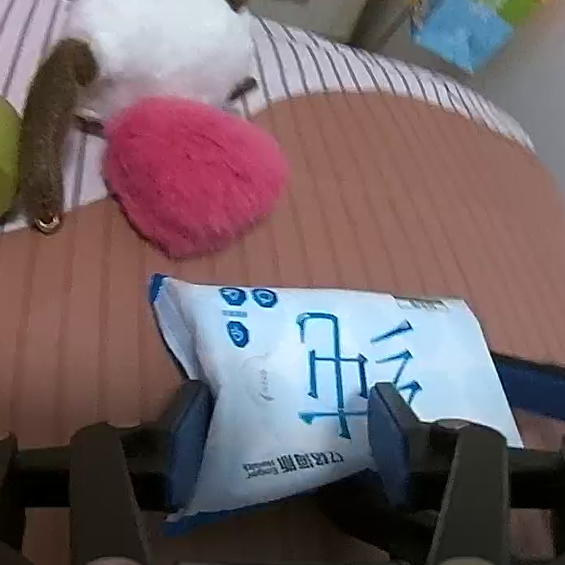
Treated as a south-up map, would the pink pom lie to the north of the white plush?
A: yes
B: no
A
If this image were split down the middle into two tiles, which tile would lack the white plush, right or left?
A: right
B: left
A
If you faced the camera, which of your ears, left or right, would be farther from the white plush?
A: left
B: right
A
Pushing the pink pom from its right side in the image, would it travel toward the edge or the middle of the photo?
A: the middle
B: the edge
B
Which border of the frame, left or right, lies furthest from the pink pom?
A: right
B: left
A
